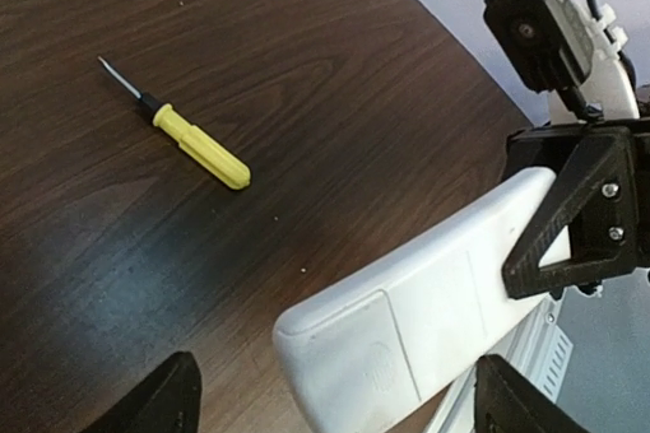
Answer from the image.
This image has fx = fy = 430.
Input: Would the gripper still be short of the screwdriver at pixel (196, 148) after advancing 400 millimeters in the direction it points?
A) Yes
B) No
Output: B
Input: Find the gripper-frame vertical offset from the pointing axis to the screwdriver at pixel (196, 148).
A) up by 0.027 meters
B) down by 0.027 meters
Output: B
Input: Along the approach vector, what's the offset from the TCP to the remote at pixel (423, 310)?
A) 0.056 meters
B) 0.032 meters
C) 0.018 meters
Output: B
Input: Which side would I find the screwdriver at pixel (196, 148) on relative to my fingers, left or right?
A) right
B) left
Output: B
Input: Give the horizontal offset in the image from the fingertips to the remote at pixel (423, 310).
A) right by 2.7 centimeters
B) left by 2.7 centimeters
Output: A
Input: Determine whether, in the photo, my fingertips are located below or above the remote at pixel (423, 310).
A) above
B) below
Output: B
